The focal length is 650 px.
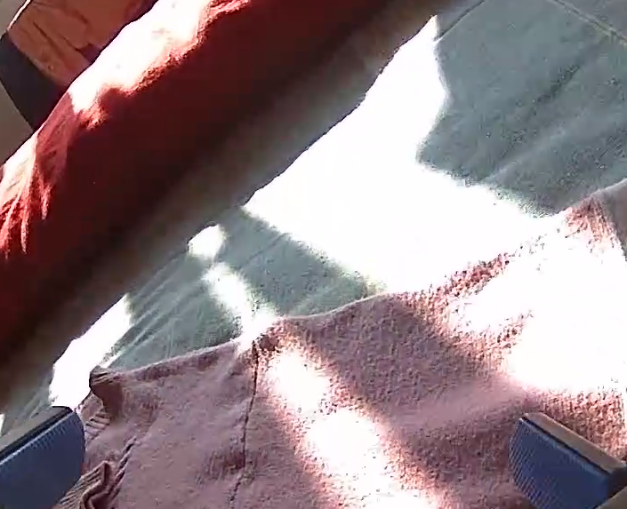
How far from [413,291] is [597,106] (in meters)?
0.13

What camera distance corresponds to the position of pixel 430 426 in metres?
0.24

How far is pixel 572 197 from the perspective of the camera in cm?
27.8

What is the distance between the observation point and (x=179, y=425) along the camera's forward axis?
1.186 ft

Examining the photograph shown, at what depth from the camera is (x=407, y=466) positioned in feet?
0.76

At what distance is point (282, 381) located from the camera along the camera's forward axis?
32.0 centimetres

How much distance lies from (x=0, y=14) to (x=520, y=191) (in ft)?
8.28

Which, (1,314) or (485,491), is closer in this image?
(485,491)

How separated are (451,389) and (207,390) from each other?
0.16 meters

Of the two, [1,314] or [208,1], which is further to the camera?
[1,314]

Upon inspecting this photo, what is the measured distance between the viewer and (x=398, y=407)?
0.868ft

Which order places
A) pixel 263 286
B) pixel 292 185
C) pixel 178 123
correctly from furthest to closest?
pixel 178 123 → pixel 292 185 → pixel 263 286

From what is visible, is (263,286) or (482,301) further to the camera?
(263,286)

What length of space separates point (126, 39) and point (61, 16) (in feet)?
3.32

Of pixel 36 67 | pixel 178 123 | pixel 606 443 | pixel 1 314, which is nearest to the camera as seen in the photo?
pixel 606 443

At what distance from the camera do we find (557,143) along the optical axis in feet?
1.02

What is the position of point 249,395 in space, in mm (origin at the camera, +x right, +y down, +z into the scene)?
(-32, 71, 330)

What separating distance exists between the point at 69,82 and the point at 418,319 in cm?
175.8

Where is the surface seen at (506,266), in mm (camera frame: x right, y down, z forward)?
(83, 5, 277)

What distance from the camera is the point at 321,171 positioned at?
482 mm

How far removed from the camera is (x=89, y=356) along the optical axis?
57.0 centimetres

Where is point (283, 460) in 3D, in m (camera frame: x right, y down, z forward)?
(-0.013, 0.090, 0.279)

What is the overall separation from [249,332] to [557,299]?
0.579 ft
